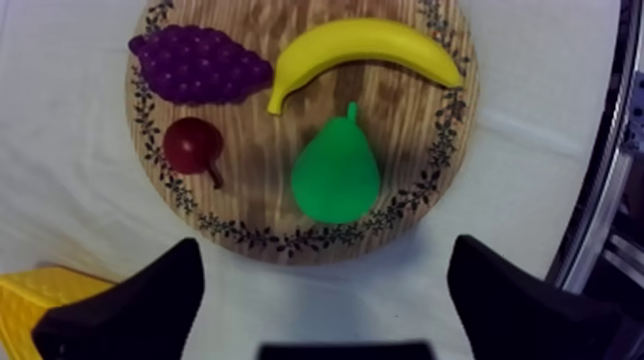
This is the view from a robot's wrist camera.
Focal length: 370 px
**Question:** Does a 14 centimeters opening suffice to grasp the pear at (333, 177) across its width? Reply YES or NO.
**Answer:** YES

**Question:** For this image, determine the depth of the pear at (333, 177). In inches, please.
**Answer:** In camera coordinates, the pear at (333, 177) has a depth of 11.1 inches.

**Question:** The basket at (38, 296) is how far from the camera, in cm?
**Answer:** Seen from the camera, the basket at (38, 296) lies at a depth of 30.2 centimeters.

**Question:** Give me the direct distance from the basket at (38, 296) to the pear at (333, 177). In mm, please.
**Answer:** The actual distance between the basket at (38, 296) and the pear at (333, 177) is close to 343 millimeters.

